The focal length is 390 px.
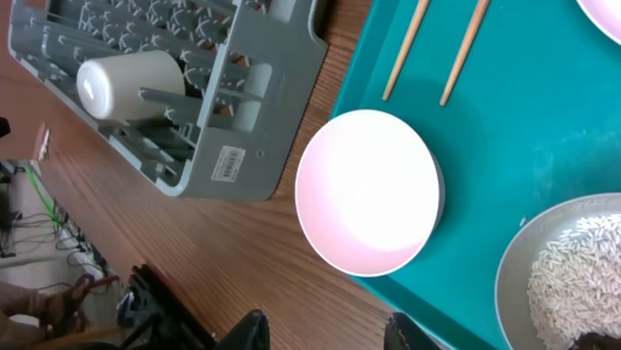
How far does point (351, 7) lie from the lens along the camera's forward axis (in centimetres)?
34.9

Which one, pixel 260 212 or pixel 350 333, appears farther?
pixel 260 212

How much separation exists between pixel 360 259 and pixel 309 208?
5.8 cm

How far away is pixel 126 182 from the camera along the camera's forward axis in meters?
0.58

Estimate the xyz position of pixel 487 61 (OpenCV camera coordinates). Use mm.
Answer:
(125, -80, 274)

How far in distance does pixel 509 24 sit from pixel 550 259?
0.16 metres

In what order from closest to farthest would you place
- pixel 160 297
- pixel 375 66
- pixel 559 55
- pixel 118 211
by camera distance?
1. pixel 559 55
2. pixel 375 66
3. pixel 160 297
4. pixel 118 211

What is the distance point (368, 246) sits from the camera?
0.31 metres

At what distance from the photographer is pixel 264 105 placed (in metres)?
0.34

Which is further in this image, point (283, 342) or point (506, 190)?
point (283, 342)

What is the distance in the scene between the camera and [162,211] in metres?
0.53

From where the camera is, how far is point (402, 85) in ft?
1.03

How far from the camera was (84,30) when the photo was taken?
2.050ft

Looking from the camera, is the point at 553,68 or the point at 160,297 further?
the point at 160,297

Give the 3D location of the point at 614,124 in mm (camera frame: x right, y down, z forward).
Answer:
(182, -31, 228)

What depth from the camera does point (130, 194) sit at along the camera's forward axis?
1.895 feet

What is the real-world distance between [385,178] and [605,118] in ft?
0.49

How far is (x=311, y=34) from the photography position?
34.3 centimetres

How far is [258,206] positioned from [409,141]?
0.657ft

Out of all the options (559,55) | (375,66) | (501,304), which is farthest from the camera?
(375,66)

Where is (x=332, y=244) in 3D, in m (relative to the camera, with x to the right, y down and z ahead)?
(0.018, 0.055, 0.311)

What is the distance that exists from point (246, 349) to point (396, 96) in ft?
0.90

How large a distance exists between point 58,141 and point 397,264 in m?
0.71
